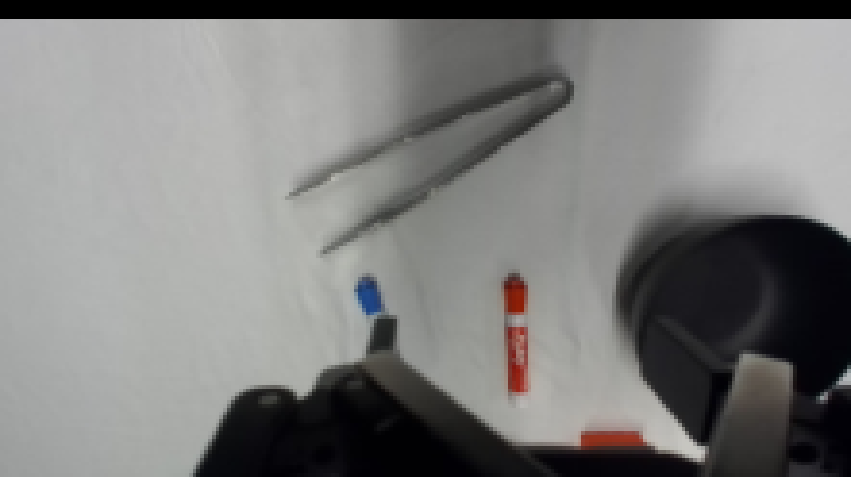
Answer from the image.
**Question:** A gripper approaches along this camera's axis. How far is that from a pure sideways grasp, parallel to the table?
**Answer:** 76°.

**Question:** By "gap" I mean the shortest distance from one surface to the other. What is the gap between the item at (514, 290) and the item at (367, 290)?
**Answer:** 4 inches.

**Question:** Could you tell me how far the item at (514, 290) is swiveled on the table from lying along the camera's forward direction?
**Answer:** 6°.

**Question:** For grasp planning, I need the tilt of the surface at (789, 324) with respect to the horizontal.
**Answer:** 43°.

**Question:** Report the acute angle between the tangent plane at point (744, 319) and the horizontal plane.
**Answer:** 3°.

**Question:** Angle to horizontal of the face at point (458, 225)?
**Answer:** 0°.

